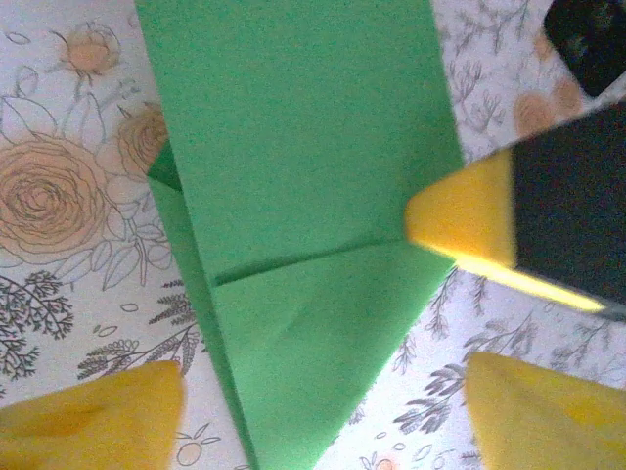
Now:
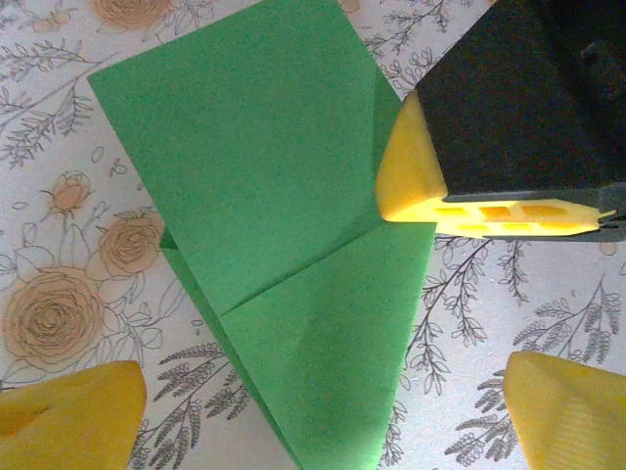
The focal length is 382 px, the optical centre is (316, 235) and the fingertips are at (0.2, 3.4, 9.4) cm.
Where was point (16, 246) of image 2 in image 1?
[4, 91]
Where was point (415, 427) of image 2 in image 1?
[379, 396]
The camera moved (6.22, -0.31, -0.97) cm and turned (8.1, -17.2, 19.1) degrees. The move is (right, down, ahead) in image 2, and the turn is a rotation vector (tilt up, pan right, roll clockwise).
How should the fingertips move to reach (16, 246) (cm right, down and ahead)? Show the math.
Same point in image 1: (4, 91)
Lens distortion: small
With the camera's turn undone = (4, 91) rotated by (-8.1, 17.2, -19.1) degrees = (150, 239)
Parallax in x = 150 - 16 = 134 px
Pixels from centre = 150 - 316 = -166 px
Depth = (focal length × move right - pixels from centre × move ahead) / parallax = (382 × 6.22 - (-166) × (-0.97)) / 134 = (2376.04 - 161.02) / 134 = 2215.02 / 134 = 16.5 cm
Right of the camera ≈ -13.1 cm
Down from the camera ≈ 0.5 cm
Offset = (right, down, depth) - fingertips = (-13.1, 0.5, 16.5) - (0.2, 3.4, 9.4) = (-13.3, -2.9, 7.1) cm
Would closing now pinch that exact spot? no
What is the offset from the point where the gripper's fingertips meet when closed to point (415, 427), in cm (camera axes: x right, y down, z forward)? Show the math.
Same point in image 1: (379, 396)
Lens distortion: small
With the camera's turn undone = (379, 396) rotated by (-8.1, 17.2, -19.1) degrees = (588, 432)
Parallax in x = 588 - 415 = 173 px
Pixels from centre = 588 - 316 = 272 px
Depth = (focal length × move right - pixels from centre × move ahead) / parallax = (382 × 6.22 - 272 × (-0.97)) / 173 = (2376.04 - (-263.84)) / 173 = 2639.88 / 173 = 15.3 cm
Right of the camera = (x - centre x) × depth / focal length = (415 - 316) × 15.3 / 382 = 4.0 cm
Down from the camera = (y - centre y) × depth / focal length = (427 - 235) × 15.3 / 382 = 7.7 cm
Offset = (right, down, depth) - fingertips = (4.0, 7.7, 15.3) - (0.2, 3.4, 9.4) = (3.8, 4.3, 5.9) cm
Would closing now pinch that exact spot? no
